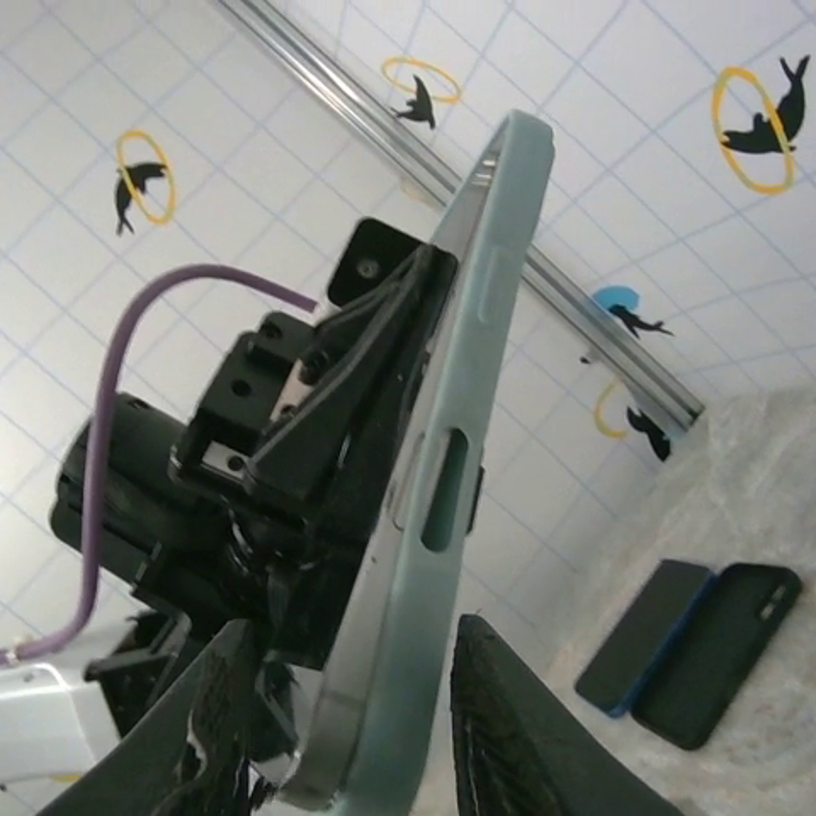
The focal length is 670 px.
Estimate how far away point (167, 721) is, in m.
0.065
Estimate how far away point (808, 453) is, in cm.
56.4
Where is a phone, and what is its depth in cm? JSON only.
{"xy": [684, 701], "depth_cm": 46.7}
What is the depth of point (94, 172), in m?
0.758
